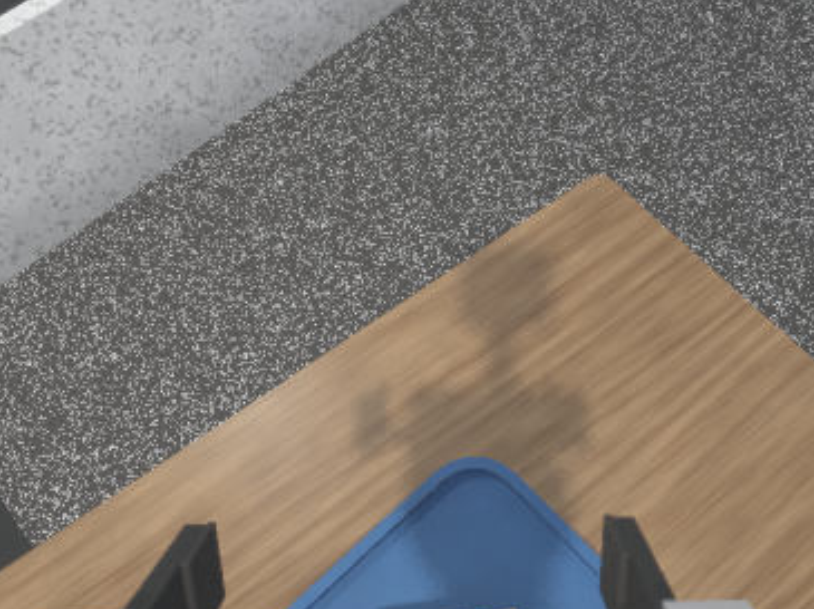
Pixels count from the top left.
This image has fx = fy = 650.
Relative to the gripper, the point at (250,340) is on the left.
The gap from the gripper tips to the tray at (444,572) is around 0.290 m.
